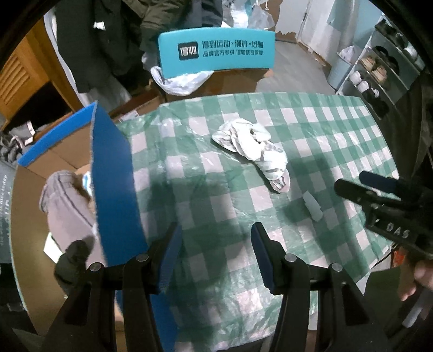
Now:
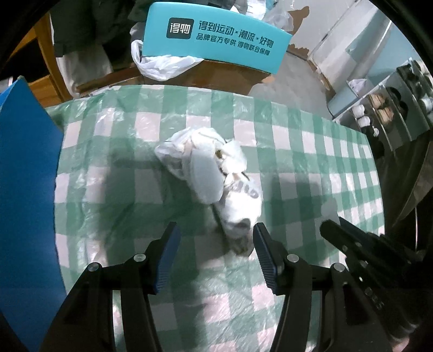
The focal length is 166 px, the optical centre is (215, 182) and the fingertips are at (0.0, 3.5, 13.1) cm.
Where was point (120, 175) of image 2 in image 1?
[191, 158]
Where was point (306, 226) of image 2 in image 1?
[325, 174]
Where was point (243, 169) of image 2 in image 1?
[269, 138]
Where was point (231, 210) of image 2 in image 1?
[268, 162]
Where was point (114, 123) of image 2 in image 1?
[174, 127]
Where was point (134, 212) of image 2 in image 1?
[206, 179]
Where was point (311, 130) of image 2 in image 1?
[310, 105]
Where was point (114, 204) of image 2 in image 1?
[191, 176]
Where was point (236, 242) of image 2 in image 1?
[276, 181]
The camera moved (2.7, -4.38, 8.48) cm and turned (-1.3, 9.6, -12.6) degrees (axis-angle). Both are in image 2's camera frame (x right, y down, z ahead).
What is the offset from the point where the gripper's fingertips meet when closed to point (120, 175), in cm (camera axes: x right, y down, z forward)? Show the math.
Same point in image 1: (191, 158)
Lens distortion: too large to triangulate
Depth by eye ~ 14.2 cm
Right of the camera ~ -9.2 cm
Down from the camera ~ -0.6 cm
From the fingertips = (right, down, depth) - fingertips = (-9.2, -0.6, 14.2) - (0.0, 3.5, 13.1) = (-9.2, -4.1, 1.1) cm
Between the fingers? no
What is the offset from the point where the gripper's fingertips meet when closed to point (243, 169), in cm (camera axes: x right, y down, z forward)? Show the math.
Same point in image 1: (269, 138)
Lens distortion: too large to triangulate
Depth by eye ~ 15.6 cm
Right of the camera = (x - centre x) * depth / focal length = (243 - 215) * 15.6 / 166 = 2.6 cm
Down from the camera = (y - centre y) * depth / focal length = (169 - 182) * 15.6 / 166 = -1.2 cm
From the fingertips = (right, down, depth) - fingertips = (2.6, -1.2, 15.6) - (0.0, 3.5, 13.1) = (2.6, -4.7, 2.5) cm
Between the fingers? no
